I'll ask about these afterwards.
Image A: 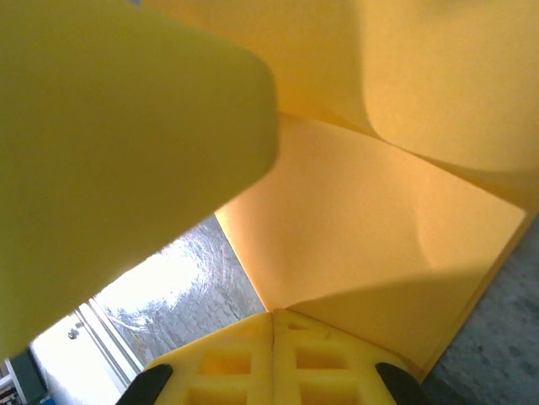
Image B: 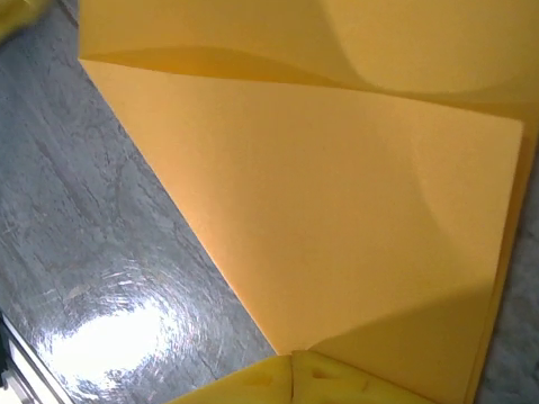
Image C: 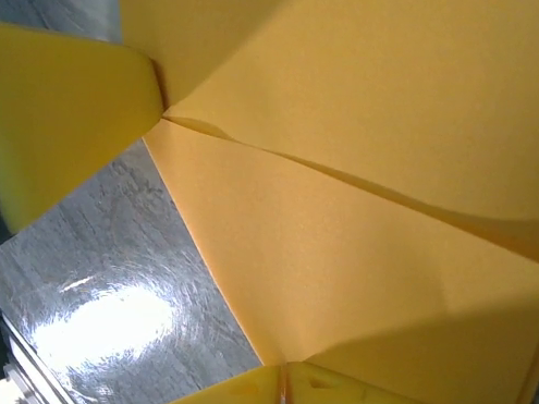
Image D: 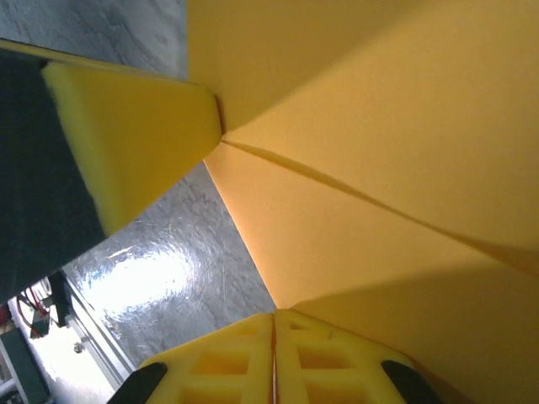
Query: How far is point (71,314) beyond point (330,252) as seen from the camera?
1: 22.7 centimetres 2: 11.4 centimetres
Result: 1: 22.7 centimetres
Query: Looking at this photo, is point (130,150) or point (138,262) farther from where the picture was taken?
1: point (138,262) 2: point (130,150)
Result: 1: point (138,262)
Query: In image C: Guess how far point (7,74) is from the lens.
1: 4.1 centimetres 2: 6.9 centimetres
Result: 2: 6.9 centimetres
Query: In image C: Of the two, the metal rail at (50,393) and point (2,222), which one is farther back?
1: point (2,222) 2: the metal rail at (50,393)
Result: 2: the metal rail at (50,393)
